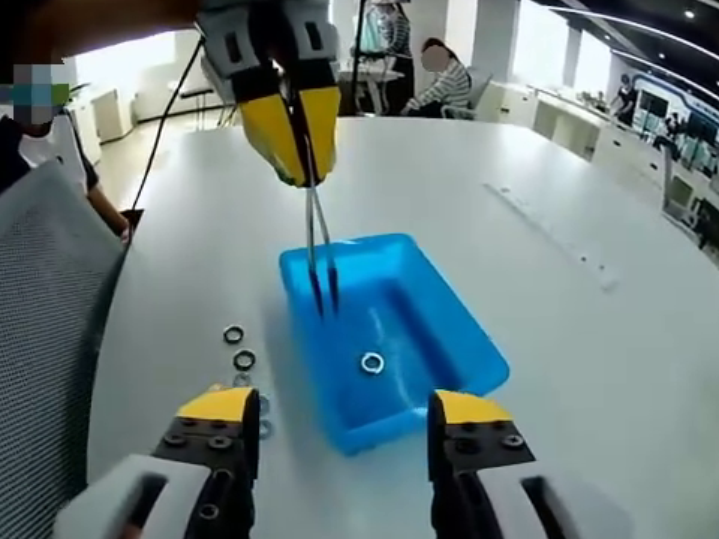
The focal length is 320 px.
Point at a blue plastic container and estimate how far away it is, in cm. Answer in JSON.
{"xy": [402, 315], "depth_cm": 27.8}
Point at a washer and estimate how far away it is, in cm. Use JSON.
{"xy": [372, 363], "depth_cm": 23.7}
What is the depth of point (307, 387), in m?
0.220
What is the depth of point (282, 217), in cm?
40.2
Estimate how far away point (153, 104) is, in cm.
351.5
